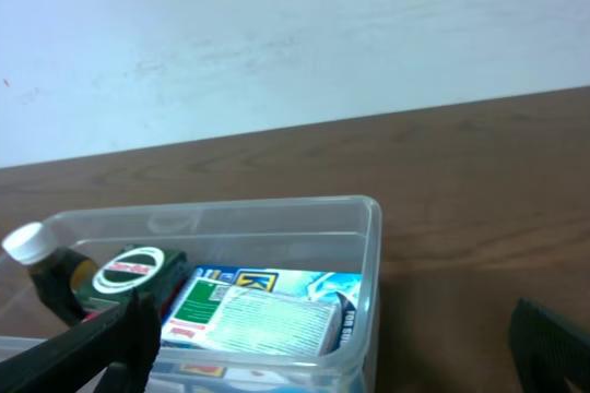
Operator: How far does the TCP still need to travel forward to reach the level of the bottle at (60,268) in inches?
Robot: 7 inches
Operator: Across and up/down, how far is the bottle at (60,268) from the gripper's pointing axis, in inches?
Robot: left 9 inches / down 4 inches
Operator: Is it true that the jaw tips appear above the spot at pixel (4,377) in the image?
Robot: yes
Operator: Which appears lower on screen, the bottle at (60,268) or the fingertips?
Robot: the fingertips
